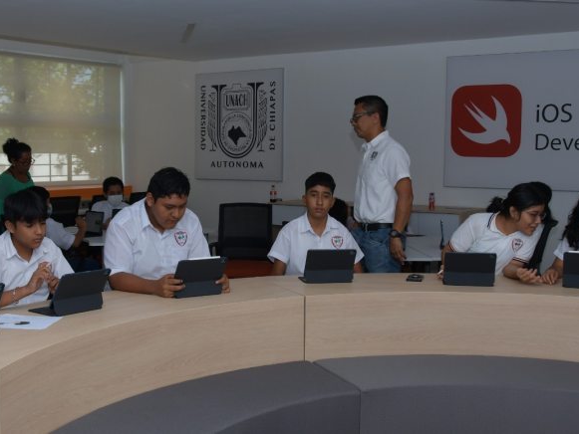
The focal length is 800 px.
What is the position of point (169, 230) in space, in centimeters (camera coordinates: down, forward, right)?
(6, 373, -56)

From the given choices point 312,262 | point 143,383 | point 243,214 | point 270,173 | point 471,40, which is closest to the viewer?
point 143,383

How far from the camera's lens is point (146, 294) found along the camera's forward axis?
332 cm

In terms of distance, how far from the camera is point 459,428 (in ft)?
10.6

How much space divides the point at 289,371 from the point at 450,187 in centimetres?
506

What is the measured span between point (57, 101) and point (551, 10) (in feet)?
19.6

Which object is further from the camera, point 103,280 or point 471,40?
point 471,40

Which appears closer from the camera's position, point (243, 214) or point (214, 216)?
point (243, 214)

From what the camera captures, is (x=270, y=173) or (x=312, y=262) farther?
(x=270, y=173)

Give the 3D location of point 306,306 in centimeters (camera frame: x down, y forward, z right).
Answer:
(38, 341, 7)

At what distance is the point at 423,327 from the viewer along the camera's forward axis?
3.57 meters

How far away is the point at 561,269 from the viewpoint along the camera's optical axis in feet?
12.9

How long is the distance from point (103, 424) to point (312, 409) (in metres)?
0.80

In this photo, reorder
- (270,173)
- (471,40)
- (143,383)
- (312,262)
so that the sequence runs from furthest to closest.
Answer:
(270,173) > (471,40) > (312,262) > (143,383)

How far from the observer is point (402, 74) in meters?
8.18

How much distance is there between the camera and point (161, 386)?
2963mm

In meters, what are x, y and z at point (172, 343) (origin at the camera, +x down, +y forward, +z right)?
(0.48, 2.99, -0.44)

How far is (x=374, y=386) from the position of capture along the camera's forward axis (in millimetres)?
3118

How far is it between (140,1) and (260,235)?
208 cm

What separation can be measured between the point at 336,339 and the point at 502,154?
4.69 meters

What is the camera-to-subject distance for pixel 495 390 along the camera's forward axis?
3.19m

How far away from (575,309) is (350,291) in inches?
37.9

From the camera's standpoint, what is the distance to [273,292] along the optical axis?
3456mm
